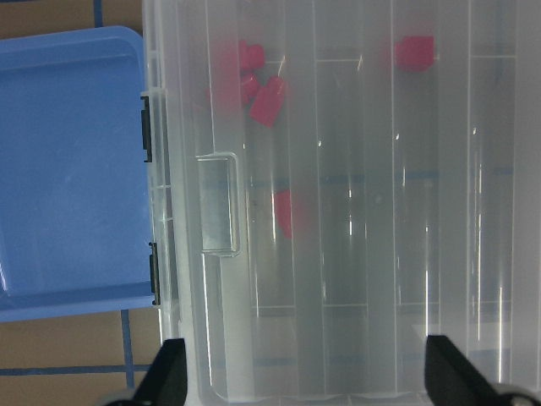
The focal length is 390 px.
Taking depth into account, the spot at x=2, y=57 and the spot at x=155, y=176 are 29.2 cm apart.
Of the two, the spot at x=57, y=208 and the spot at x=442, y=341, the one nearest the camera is the spot at x=442, y=341.
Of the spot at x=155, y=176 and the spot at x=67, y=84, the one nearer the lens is the spot at x=155, y=176.
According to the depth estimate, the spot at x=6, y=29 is 46.2 cm from the camera.
